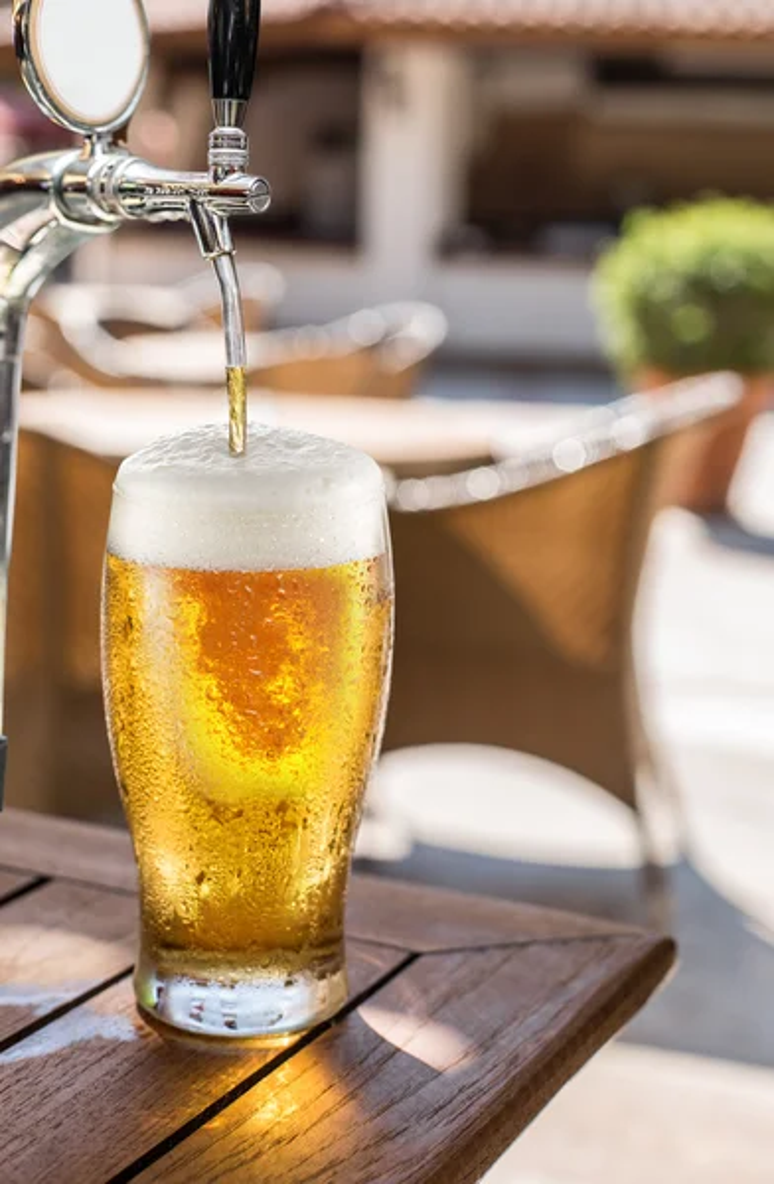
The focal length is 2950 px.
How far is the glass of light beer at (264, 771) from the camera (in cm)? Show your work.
Edges: (249, 429), (245, 1041)
Real span ≈ 17.3 cm
Apparent span = √((249 - 245)² + (1041 - 429)²) = 612 px
Depth = focal length × real span / apparent span = 2950 × 17.3 / 612 = 83.4 cm
